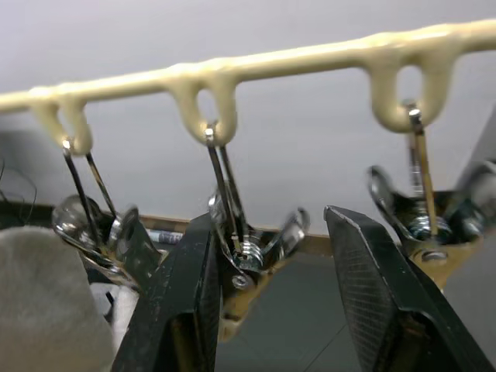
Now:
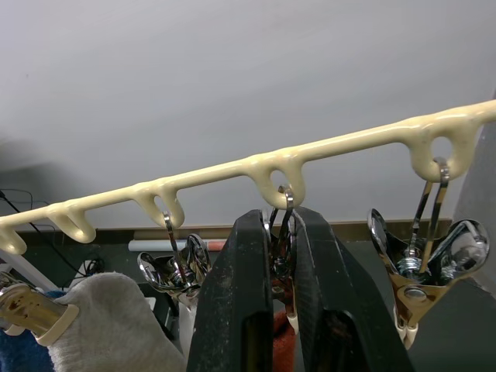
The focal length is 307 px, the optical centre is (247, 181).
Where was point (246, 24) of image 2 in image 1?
[249, 22]
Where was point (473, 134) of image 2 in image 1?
moved
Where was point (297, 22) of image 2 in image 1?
[300, 28]
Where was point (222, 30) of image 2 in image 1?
[224, 24]
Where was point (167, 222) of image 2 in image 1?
moved
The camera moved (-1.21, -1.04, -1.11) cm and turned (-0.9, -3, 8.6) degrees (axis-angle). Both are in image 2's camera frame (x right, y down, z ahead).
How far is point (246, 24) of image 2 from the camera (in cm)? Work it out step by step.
In image 1: (249, 22)
Lens distortion: small
With the camera's turn undone = (249, 22) rotated by (0.9, 3, -8.6) degrees = (241, 16)
Disparity in y = 16 − 24 = -8 px, too small to triangulate
Depth by eye ≈ 65.7 cm
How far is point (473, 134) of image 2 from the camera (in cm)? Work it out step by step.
In image 1: it moved, so can't triangulate
Depth by eye ≈ 8.4 cm
